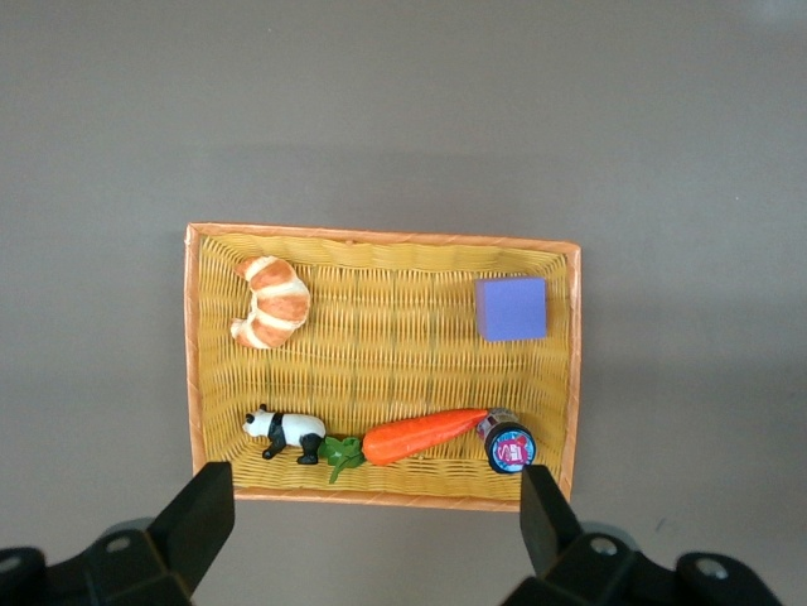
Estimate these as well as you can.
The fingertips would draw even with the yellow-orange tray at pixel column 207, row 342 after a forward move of 34.6 centimeters.
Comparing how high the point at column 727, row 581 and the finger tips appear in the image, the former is lower.
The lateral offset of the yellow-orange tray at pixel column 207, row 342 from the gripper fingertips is 20.0 centimeters left.
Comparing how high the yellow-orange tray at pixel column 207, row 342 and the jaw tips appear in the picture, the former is higher.
